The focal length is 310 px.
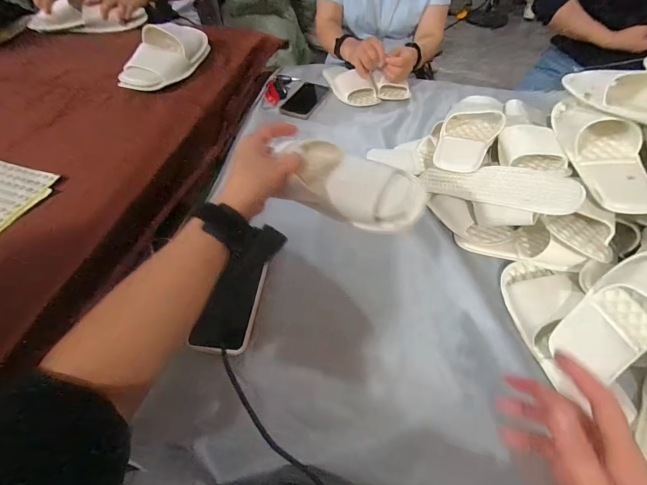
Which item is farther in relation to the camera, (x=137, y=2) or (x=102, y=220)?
(x=137, y=2)

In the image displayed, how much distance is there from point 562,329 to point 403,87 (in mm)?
688

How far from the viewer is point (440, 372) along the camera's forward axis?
40.4 cm

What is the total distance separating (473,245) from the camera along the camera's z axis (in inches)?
20.10

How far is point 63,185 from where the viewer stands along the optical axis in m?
0.47

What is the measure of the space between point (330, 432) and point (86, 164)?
0.56 meters

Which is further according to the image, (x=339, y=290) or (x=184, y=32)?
(x=184, y=32)

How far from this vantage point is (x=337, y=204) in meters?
0.38

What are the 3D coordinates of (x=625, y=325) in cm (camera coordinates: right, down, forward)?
(37.5, 10.2, 38.7)

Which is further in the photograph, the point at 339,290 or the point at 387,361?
the point at 339,290

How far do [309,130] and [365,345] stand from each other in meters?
0.49

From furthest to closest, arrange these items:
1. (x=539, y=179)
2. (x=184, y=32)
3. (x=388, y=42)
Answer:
(x=388, y=42) > (x=184, y=32) > (x=539, y=179)

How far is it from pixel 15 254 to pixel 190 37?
0.54 m

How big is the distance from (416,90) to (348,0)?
1.096 ft

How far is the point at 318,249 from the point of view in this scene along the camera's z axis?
526 mm

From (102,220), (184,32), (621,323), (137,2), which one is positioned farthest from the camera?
(137,2)

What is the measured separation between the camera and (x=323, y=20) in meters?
0.86

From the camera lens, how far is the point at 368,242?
53.5 cm

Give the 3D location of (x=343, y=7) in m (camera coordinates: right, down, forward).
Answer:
(0.058, -0.687, 0.912)

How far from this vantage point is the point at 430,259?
501mm

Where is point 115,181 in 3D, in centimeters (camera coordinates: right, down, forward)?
(-35.3, -10.3, 52.8)

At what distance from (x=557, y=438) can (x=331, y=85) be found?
830 millimetres

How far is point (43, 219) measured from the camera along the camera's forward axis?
0.44 meters
